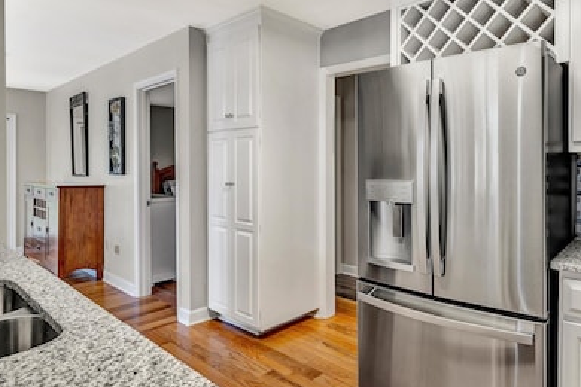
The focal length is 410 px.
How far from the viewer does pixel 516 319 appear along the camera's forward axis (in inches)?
60.9

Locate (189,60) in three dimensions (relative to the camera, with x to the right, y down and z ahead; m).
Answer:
(-0.76, -1.04, 3.26)

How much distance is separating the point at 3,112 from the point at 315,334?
2.36 metres

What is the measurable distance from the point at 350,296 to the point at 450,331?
2.35m

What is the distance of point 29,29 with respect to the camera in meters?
3.41

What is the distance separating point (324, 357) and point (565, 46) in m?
2.22

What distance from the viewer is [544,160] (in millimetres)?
1440

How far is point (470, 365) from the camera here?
1658 mm

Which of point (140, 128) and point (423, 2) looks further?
point (140, 128)

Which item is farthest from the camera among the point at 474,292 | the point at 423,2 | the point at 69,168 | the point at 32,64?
the point at 69,168

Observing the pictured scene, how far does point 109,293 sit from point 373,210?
322cm

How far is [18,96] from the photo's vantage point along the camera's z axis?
5.95 meters

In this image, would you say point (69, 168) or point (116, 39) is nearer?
point (116, 39)

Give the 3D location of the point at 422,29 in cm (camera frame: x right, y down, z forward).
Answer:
(75, -94, 223)

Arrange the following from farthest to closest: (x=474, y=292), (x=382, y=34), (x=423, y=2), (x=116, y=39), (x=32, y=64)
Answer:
1. (x=32, y=64)
2. (x=116, y=39)
3. (x=382, y=34)
4. (x=423, y=2)
5. (x=474, y=292)

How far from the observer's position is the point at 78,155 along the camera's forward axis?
5.17 meters

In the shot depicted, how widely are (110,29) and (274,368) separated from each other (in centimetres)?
279

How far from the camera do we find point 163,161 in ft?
17.3

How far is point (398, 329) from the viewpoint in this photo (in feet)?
6.25

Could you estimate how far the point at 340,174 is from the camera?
474 centimetres

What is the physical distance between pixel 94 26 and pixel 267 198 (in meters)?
1.89

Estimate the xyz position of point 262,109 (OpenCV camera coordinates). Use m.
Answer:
(-0.18, -0.59, 2.91)

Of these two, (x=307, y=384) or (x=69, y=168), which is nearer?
(x=307, y=384)
